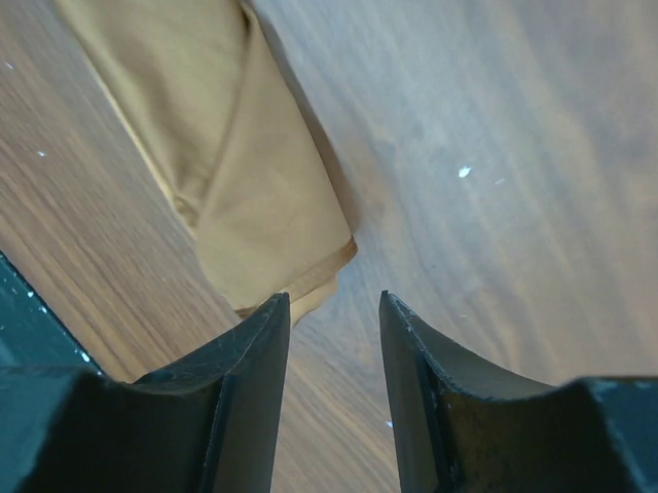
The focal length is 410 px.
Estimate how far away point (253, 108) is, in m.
0.211
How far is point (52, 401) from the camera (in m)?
0.032
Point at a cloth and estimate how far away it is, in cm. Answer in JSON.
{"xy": [192, 82], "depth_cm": 20.3}
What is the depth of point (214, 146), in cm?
20.6
